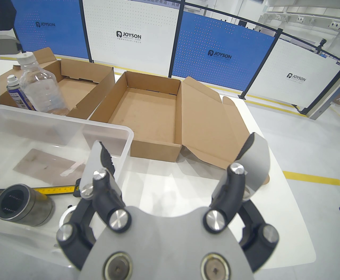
How far is point x=141, y=97 to point x=109, y=63? Use a full sentence. -> The real-world distance between point x=141, y=97 and point x=109, y=63 is approximately 2.44 m.
Can you tell me whether point x=291, y=194 or point x=141, y=97 is closer to the camera? Use a full sentence. -> Point x=291, y=194 and point x=141, y=97 differ in depth, and the closer of them is point x=291, y=194.
For this image, determine the depth of point x=119, y=9. Use a full sentence. -> Point x=119, y=9 has a depth from the camera of 1.73 m.
Is point x=287, y=81 at less than 1 m from the camera? -> No
Checking: how far is point x=119, y=9 from point x=64, y=208? Use a full sentence. -> A string stretched from point x=119, y=9 to point x=64, y=208 would measure 2.55 m.
Estimate how far from the lens point x=109, y=63 is. Use a full sentence. -> Measured from the camera, point x=109, y=63 is 2.33 m away.
i need the depth for point x=64, y=208
Use a full sentence. -> From the lens, point x=64, y=208 is about 0.22 m away.
